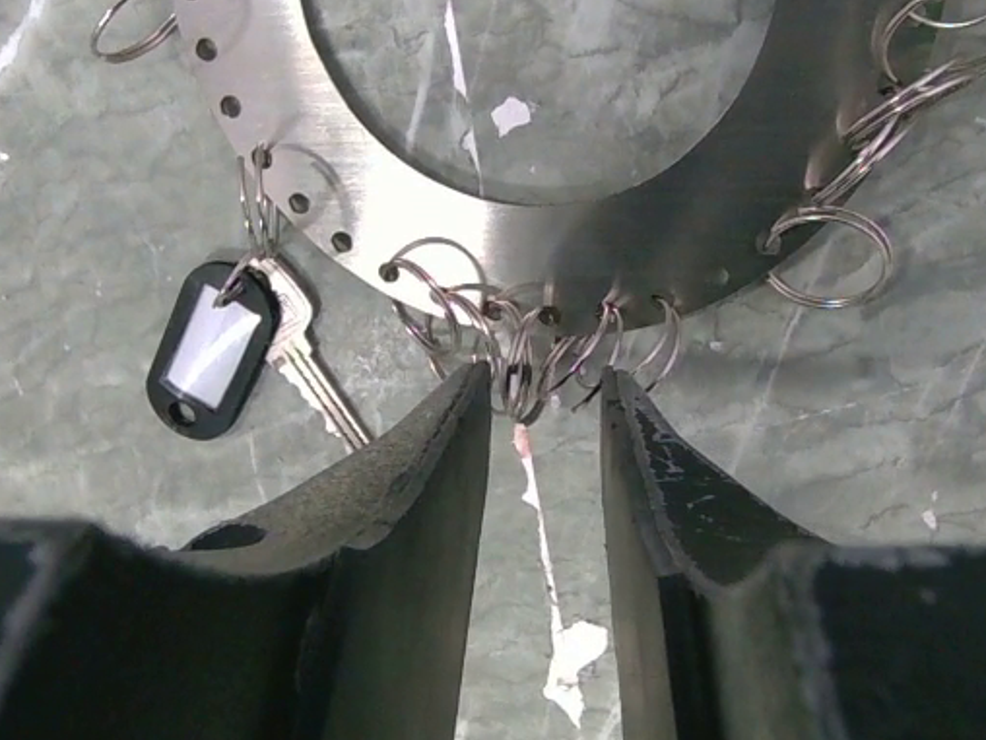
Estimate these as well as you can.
Prompt: Say right or left: which way should the key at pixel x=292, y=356 move to be centred horizontally in this photo?
Response: Right

Prompt: Does the black tag have to shift right or left so it's in the horizontal middle of the photo?
Response: Right

Prompt: Does the black tag exceed the width that fits between gripper fingers opened to 0.41 in?
Response: Yes

